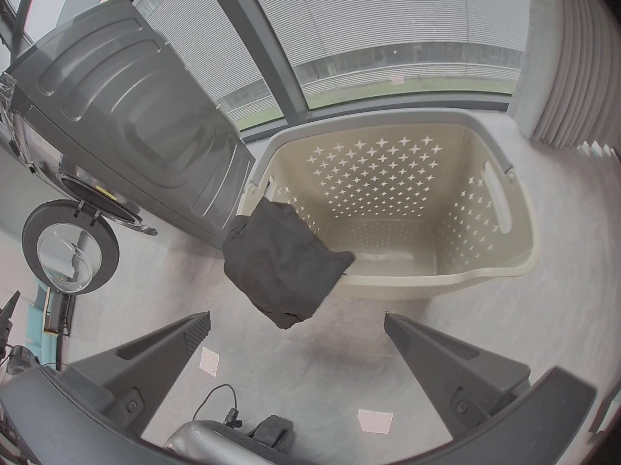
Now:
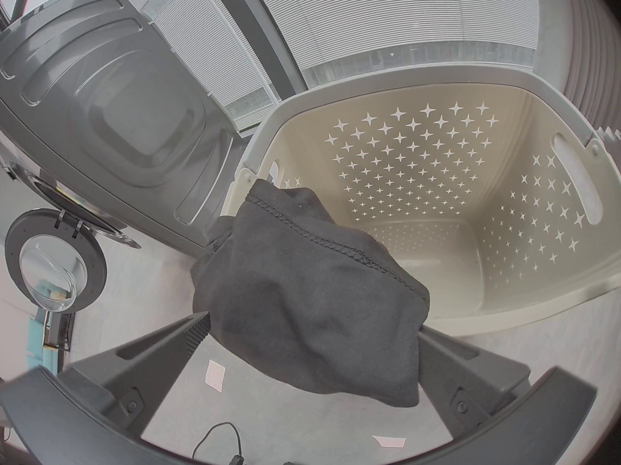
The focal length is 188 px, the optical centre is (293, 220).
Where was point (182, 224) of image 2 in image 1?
[197, 217]
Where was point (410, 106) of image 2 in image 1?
[368, 139]
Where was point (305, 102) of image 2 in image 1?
[291, 135]
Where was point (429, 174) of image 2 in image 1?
[389, 185]
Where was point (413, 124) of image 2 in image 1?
[372, 151]
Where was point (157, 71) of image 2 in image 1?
[175, 89]
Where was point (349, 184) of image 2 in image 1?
[327, 190]
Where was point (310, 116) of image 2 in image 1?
[296, 144]
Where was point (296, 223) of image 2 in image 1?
[278, 222]
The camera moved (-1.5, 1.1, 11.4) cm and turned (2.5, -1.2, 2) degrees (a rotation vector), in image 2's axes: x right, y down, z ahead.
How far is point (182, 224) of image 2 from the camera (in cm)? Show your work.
Same point in image 1: (197, 217)
Lens distortion: too large to triangulate
Depth: about 35.6 cm
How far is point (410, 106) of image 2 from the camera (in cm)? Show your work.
Same point in image 1: (368, 139)
Lens distortion: too large to triangulate
Depth: about 19.2 cm
